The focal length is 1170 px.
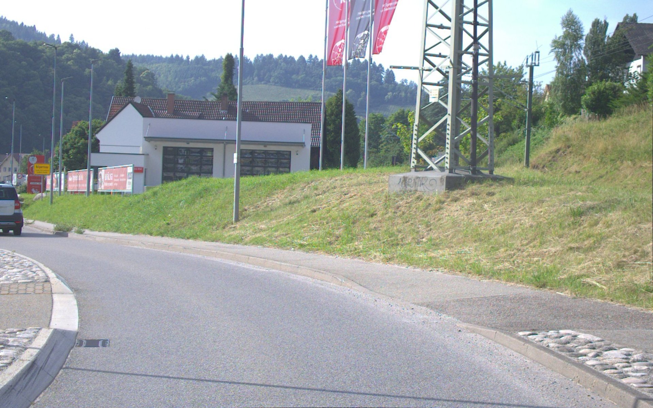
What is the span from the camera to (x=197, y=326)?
470 inches

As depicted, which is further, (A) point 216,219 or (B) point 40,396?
(A) point 216,219

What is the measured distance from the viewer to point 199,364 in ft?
31.0

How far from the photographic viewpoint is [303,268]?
20.0 metres

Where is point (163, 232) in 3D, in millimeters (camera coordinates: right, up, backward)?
(-4453, -881, -32294)

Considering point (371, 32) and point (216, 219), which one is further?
point (371, 32)

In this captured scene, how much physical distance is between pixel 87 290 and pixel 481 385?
813cm

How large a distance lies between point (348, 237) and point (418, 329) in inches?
487

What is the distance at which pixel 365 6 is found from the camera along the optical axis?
38.3 meters

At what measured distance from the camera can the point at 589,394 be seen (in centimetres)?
825

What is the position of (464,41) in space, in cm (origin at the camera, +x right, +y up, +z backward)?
(298, 336, -2489)

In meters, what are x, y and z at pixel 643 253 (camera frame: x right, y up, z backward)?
(4.24, -0.71, -15.50)

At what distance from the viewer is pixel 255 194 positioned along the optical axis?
105ft

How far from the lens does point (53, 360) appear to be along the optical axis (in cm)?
902

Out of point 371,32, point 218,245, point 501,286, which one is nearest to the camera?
point 501,286

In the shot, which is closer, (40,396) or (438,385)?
(40,396)

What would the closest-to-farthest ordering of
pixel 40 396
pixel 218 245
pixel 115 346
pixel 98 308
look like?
pixel 40 396, pixel 115 346, pixel 98 308, pixel 218 245

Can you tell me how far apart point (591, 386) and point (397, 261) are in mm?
11456

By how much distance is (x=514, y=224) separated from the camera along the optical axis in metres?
20.3

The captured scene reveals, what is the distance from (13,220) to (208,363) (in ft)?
90.3

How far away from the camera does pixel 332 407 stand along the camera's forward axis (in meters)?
7.75

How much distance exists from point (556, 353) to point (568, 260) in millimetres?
7399

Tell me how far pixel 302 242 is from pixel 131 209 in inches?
624
